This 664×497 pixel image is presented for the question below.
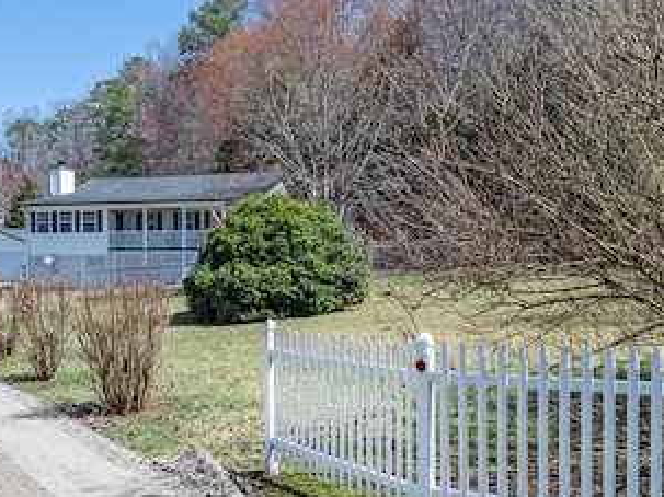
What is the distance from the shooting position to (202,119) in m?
43.5

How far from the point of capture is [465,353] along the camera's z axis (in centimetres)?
539

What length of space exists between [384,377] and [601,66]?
2.38 m

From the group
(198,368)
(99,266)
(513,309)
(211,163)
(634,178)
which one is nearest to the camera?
(634,178)

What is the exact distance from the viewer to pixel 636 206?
5.81 metres

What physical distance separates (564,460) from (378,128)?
22.0m

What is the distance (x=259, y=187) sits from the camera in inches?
1435

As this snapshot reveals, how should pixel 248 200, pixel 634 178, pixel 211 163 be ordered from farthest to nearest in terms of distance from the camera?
pixel 211 163 → pixel 248 200 → pixel 634 178

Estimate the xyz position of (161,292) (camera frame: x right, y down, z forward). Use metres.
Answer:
(-2.05, 0.53, 10.67)

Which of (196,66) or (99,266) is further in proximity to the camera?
(196,66)

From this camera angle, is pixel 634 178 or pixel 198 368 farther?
pixel 198 368

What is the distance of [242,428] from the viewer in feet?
29.4

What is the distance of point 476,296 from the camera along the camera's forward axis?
6.97 m

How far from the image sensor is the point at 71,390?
11.6 metres

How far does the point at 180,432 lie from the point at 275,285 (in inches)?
460

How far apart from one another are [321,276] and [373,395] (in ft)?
49.5

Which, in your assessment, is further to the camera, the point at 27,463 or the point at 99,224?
the point at 99,224

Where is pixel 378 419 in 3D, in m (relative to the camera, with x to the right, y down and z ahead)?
(0.31, 1.17, 6.08)

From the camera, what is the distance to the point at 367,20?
86.1 feet

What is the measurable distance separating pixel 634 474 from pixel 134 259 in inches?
1332

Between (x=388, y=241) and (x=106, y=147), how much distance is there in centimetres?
5194

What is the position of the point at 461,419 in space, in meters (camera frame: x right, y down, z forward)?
(0.75, 1.00, 5.23)

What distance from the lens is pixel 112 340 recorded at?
9736mm
